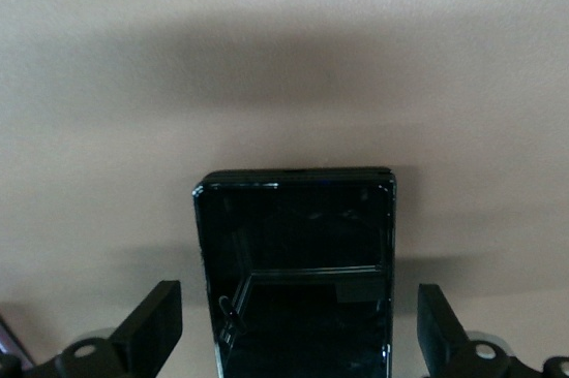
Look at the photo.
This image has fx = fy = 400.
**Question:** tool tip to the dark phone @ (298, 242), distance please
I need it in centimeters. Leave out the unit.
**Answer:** 3.2

